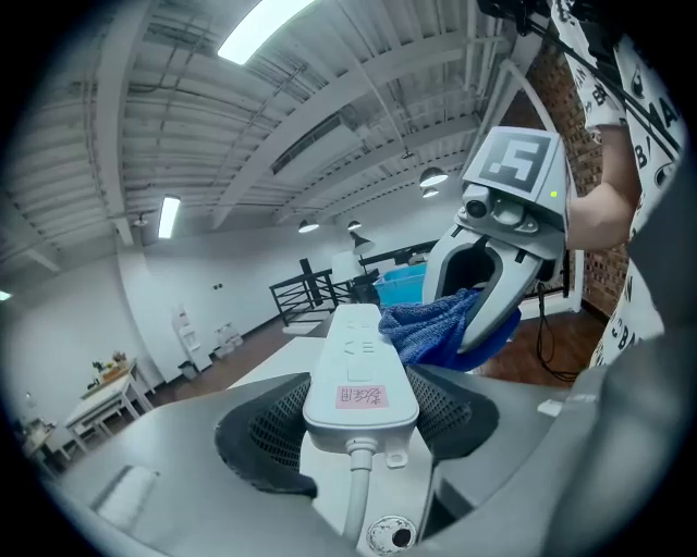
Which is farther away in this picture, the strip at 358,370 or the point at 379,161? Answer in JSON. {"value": "point at 379,161"}
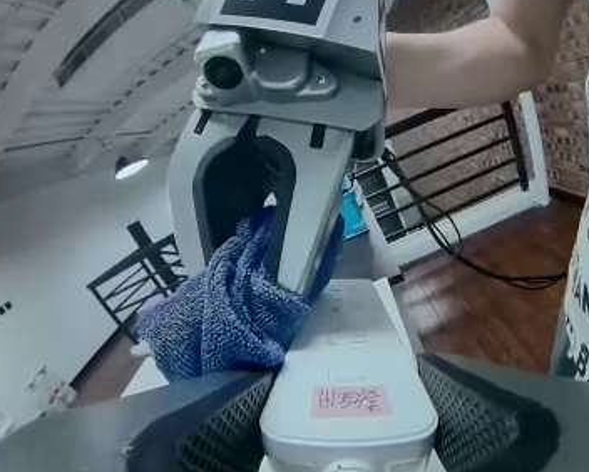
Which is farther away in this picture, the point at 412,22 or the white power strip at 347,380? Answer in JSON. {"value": "point at 412,22"}
